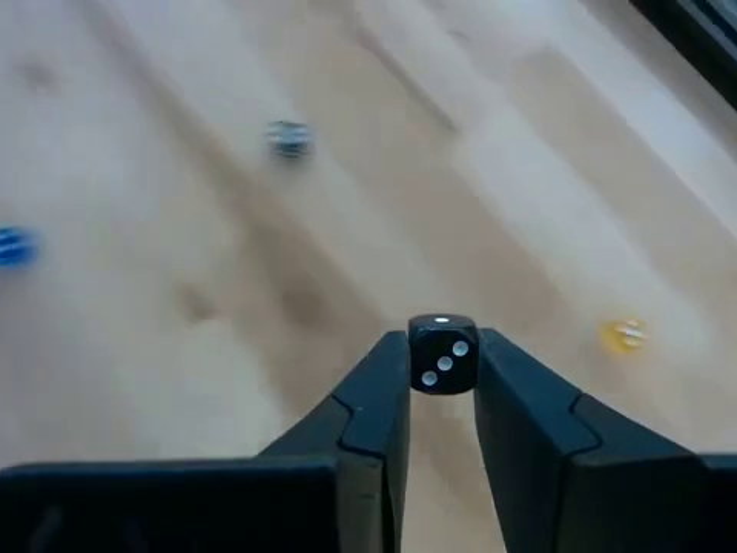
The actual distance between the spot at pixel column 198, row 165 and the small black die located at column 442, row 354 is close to 18.3 cm.
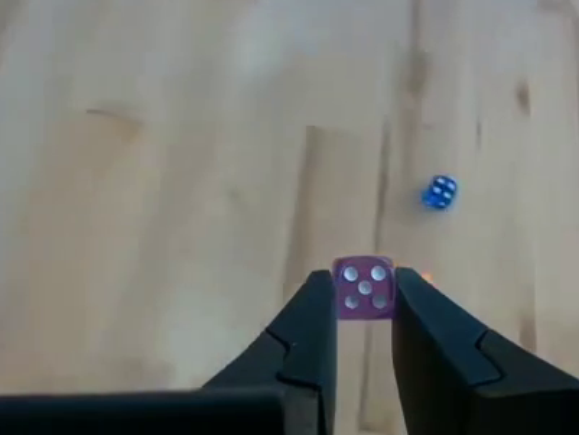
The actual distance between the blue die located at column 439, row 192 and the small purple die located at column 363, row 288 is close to 15.3 cm.
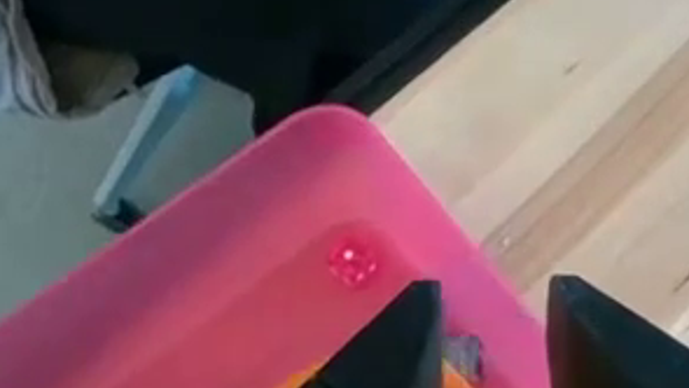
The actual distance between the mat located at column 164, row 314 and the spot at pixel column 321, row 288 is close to 5.6 cm.
